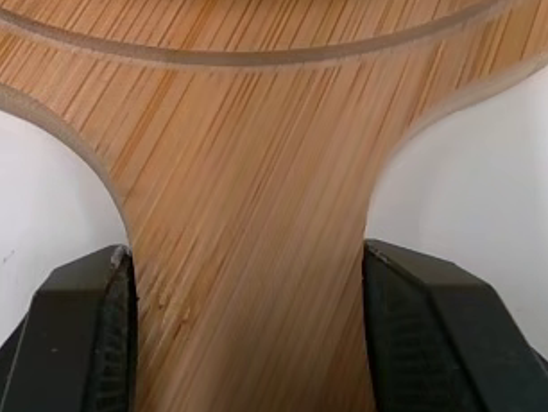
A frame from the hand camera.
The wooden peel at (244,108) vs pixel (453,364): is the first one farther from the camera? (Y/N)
Y
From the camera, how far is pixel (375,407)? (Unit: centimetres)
Around 9.2 centimetres.
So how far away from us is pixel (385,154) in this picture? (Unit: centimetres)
Around 10.7 centimetres.
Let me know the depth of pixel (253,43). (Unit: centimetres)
Pixel (253,43) sits about 11.0 centimetres away.
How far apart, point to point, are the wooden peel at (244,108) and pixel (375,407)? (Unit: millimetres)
Approximately 46 millimetres.
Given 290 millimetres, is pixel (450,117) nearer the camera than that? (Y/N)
Y
